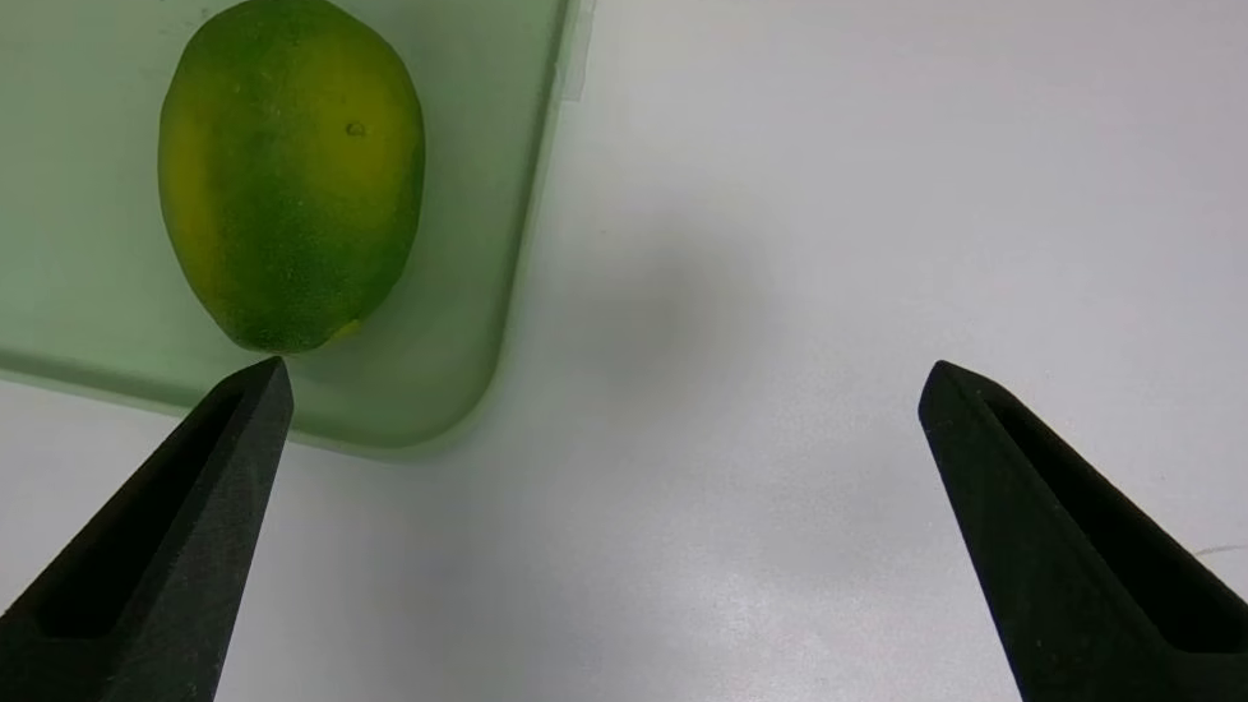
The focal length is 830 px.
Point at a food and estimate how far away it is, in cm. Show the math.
Pixel: (289, 162)
Edge pixels: (158, 172), (423, 172)
Size in pixels = 423 - 158 = 265 px
True size ≈ 5.8 cm
Distance from the camera = focal length · true size / size in pixels = 830 · 5.8 / 265 = 18.2 cm
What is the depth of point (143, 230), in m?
0.243
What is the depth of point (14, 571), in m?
0.254
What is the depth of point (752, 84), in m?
0.229
